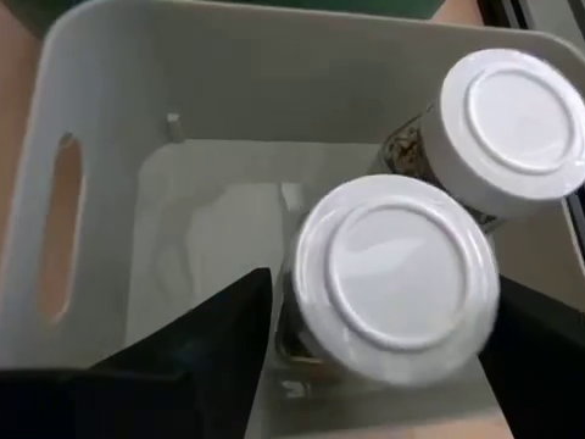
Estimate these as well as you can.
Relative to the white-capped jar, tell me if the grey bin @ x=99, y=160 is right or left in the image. left
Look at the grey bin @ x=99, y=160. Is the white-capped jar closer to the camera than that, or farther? closer
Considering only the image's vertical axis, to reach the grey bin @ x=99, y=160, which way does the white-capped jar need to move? up
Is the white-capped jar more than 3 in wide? nope
